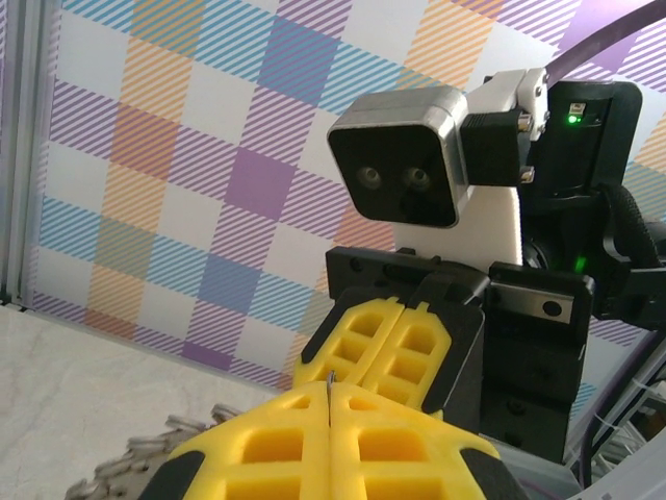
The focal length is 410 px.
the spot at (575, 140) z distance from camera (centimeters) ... 18.6
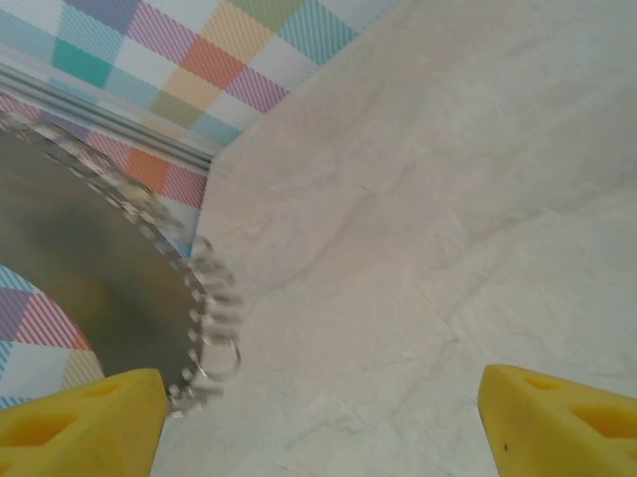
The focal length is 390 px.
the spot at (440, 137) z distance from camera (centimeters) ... 36.9
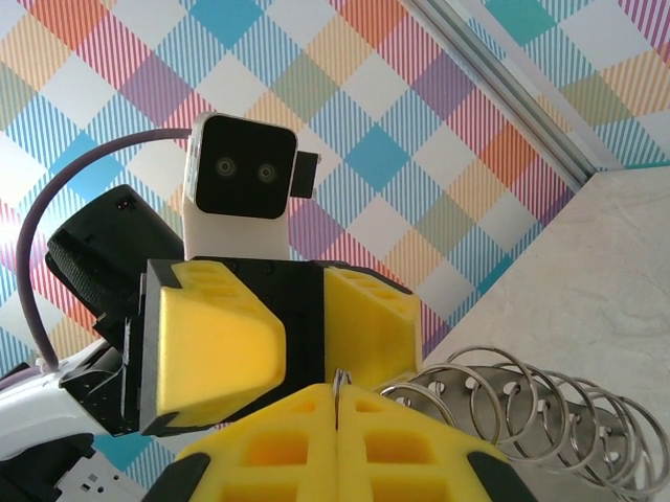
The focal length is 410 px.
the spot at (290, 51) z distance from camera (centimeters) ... 69.4
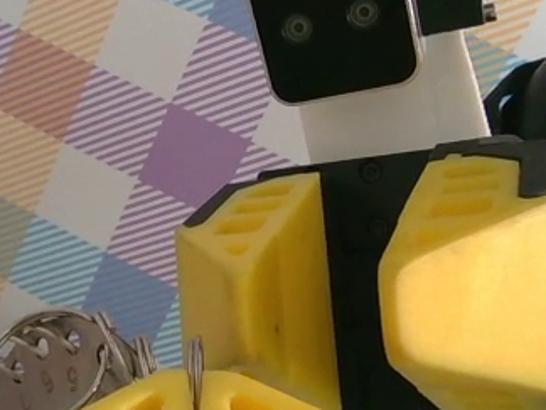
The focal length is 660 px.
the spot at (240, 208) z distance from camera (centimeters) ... 15.0
